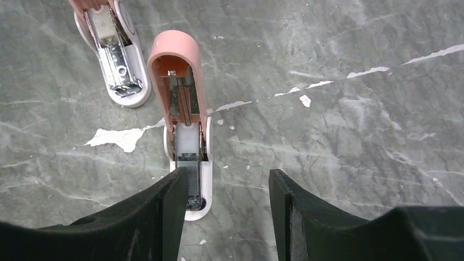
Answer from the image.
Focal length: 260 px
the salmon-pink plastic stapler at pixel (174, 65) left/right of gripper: left
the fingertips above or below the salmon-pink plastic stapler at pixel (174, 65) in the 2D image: below
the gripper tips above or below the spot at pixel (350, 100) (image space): below
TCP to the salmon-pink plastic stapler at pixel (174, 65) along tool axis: 0.7 inches
